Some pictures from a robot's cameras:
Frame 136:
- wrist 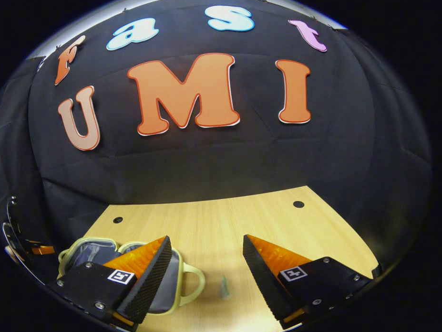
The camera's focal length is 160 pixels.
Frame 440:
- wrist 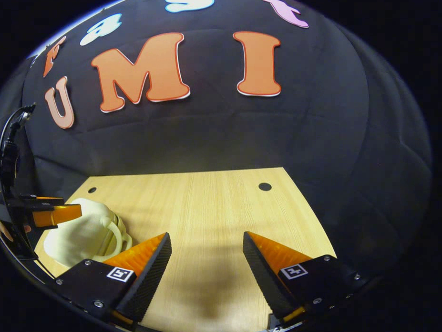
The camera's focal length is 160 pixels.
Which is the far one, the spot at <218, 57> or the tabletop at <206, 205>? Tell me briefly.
The tabletop at <206, 205> is farther.

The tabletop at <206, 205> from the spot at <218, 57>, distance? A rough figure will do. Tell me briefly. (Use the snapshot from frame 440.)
Close to 586 millimetres.

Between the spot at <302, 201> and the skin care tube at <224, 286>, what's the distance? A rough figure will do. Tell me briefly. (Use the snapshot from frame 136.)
Straight line: 527 millimetres.

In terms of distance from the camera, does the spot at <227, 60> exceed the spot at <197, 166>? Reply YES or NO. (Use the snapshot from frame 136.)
NO

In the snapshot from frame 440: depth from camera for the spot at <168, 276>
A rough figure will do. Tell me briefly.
The spot at <168, 276> sits about 290 millimetres away.

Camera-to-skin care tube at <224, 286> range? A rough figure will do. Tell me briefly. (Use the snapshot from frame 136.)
298 millimetres.

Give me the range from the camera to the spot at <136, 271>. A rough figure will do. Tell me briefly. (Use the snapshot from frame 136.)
Maybe 72 millimetres.

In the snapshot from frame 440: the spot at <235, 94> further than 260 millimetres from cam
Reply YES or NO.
YES

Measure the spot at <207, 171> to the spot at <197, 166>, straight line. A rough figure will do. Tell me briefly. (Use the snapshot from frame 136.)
approx 52 millimetres

